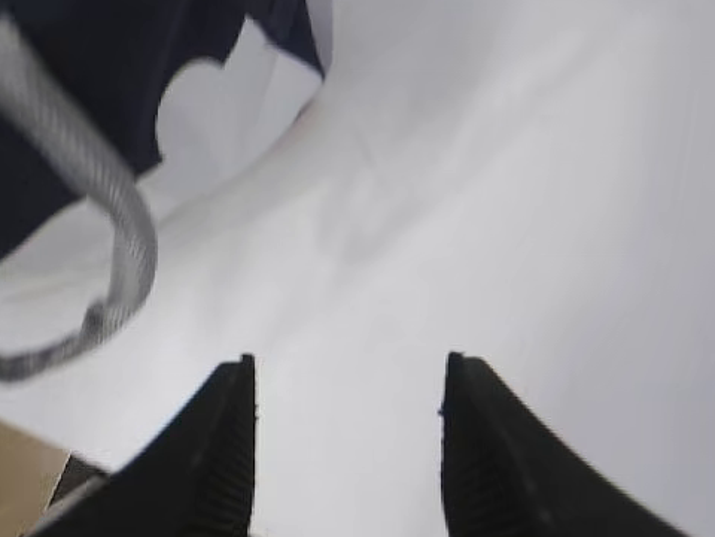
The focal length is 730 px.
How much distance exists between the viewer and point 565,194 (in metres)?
0.366

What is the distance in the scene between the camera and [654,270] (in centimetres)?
35.9

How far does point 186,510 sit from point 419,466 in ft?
1.019

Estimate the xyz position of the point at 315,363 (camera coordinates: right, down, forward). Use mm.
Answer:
(-22, 50, 384)

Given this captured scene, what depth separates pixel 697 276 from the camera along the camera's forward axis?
356 millimetres

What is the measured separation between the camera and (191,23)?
0.180 m

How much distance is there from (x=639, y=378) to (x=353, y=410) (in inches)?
5.60

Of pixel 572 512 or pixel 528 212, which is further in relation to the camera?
pixel 528 212

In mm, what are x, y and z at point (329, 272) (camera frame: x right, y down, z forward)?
(-15, 2, 383)

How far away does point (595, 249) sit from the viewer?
0.364 m

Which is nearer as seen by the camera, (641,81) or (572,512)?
(572,512)

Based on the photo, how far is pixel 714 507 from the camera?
0.353 m

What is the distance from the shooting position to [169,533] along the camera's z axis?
0.073m

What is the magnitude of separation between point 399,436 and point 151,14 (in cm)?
26.5

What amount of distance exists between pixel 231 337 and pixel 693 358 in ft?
0.760

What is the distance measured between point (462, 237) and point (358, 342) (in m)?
0.076

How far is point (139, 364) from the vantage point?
0.399 metres

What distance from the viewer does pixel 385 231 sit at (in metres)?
0.379

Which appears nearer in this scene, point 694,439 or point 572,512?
point 572,512

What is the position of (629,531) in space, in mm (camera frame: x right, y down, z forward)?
(27, 26, 73)

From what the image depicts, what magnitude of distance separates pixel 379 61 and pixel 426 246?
100 mm
